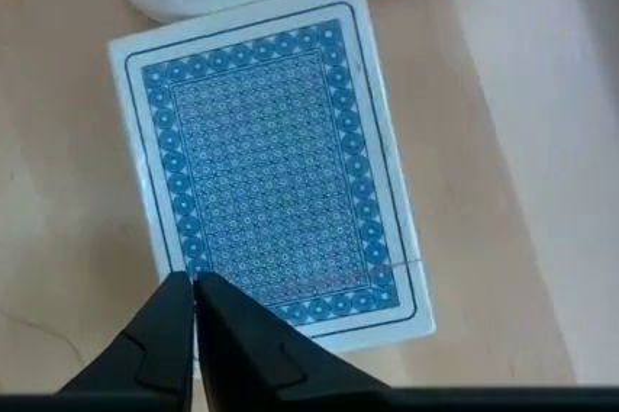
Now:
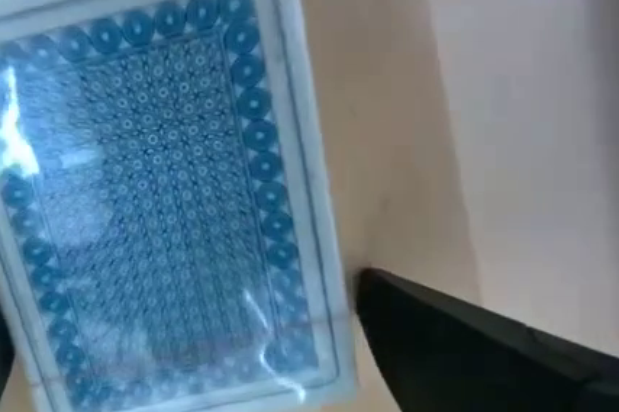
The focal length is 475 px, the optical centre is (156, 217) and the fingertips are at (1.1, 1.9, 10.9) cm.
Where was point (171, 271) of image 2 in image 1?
[282, 222]
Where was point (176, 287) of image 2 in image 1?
[286, 235]
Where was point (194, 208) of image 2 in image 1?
[300, 174]
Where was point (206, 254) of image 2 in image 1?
[308, 209]
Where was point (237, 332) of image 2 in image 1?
[333, 274]
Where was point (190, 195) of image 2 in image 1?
[297, 164]
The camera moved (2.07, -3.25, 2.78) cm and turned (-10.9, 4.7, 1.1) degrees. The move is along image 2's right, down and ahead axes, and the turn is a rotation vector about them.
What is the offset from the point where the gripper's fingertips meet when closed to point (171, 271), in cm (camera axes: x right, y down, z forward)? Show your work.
Match in image 1: (282, 222)
Lens distortion: small
Without the rotation = (282, 222) rotated by (10.9, -4.7, -1.1) degrees = (242, 129)
Parallax in y = 129 − 271 = -142 px
Pixels from centre = 129 − 217 = -88 px
Depth = (focal length × move down − pixels from centre × move ahead) ÷ parallax = (475 × (-3.25) − (-88) × 2.78) ÷ (-142) = (-1543.75 − (-244.64)) ÷ (-142) = -1299.11 ÷ (-142) = 9.1 cm
Right of the camera = (x − centre x) × depth ÷ focal length = (171 − 156) × 9.1 ÷ 475 = 0.3 cm
Down from the camera = (y − centre y) × depth ÷ focal length = (271 − 217) × 9.1 ÷ 475 = 1.0 cm
From the fingertips = (right, down, depth) − fingertips = (0.3, 1.0, 9.1) − (1.1, 1.9, 10.9) = (-0.8, -0.9, -1.8) cm
Between the fingers? maybe
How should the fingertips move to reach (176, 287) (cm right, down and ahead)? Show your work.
Match in image 1: (286, 235)
Lens distortion: small
Without the rotation = (286, 235) rotated by (10.9, -4.7, -1.1) degrees = (246, 142)
Parallax in y = 142 − 287 = -145 px
Pixels from centre = 142 − 217 = -75 px
Depth = (focal length × move down − pixels from centre × move ahead) ÷ parallax = (475 × (-3.25) − (-75) × 2.78) ÷ (-145) = (-1543.75 − (-208.5)) ÷ (-145) = -1335.25 ÷ (-145) = 9.2 cm
Right of the camera = (x − centre x) × depth ÷ focal length = (176 − 156) × 9.2 ÷ 475 = 0.4 cm
Down from the camera = (y − centre y) × depth ÷ focal length = (287 − 217) × 9.2 ÷ 475 = 1.4 cm
From the fingertips = (right, down, depth) − fingertips = (0.4, 1.4, 9.2) − (1.1, 1.9, 10.9) = (-0.7, -0.5, -1.7) cm
Between the fingers? maybe
